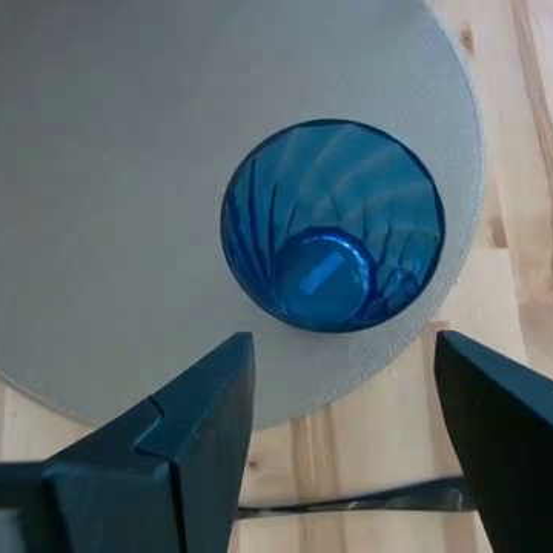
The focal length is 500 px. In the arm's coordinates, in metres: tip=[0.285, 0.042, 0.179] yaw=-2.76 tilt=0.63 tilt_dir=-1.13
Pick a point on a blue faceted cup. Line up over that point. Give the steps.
Blue faceted cup: pixel (334, 215)
Where the gripper would land: (341, 390)
Offset right in the picture ≈ -0.003 m
Offset up in the picture ≈ 0.100 m
Picture right, in the arm's axes = (cos(yaw), sin(yaw)) = (cos(-2.76), sin(-2.76)) = (-0.928, -0.372)
Picture up, in the arm's axes = (-sin(yaw), cos(yaw)) = (0.372, -0.928)
Move = offset right · picture right + offset up · picture up = -0.003 · (-0.928, -0.372) + 0.100 · (0.372, -0.928) = (0.040, -0.092) m
Goal = tip + move = (0.285, 0.042) + (0.040, -0.092) = (0.325, -0.050) m
Length of the move = √(0.040² + (-0.092)²) = 0.100 m
Already lined up (within 0.02 m)? 0.100 ≥ 0.02, so no
